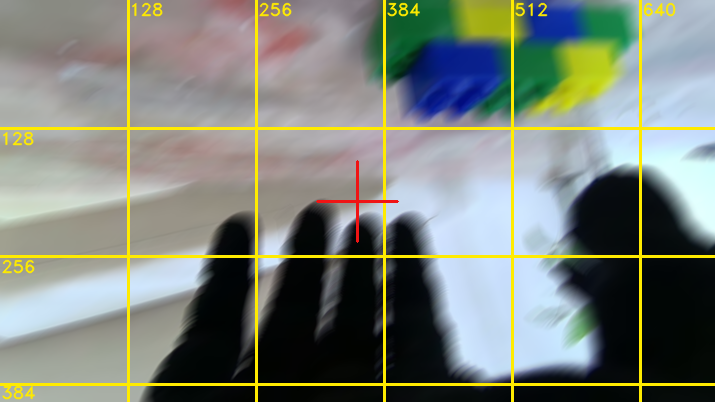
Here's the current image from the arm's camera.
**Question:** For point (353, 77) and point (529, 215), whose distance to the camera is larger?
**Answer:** point (529, 215)

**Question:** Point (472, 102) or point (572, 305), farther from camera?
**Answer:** point (572, 305)

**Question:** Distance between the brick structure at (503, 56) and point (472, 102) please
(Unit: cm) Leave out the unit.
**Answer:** 2.2

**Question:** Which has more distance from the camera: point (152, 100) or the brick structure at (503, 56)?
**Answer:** point (152, 100)

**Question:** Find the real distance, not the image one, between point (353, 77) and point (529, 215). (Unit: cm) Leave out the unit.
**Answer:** 75.5

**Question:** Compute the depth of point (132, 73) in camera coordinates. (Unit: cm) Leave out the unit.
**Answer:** 15.8

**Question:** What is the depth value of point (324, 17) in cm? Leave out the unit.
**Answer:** 13.4

